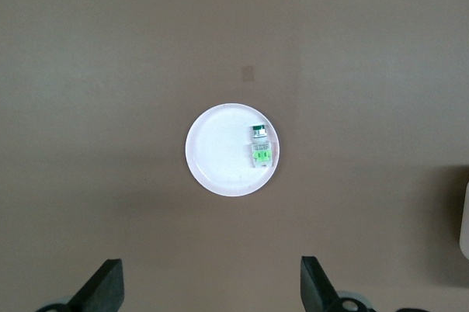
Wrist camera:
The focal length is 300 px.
Would the hand remain short of the small white plate at (219, 158) following a 100 cm forward move along its axis? Yes or no? -> No
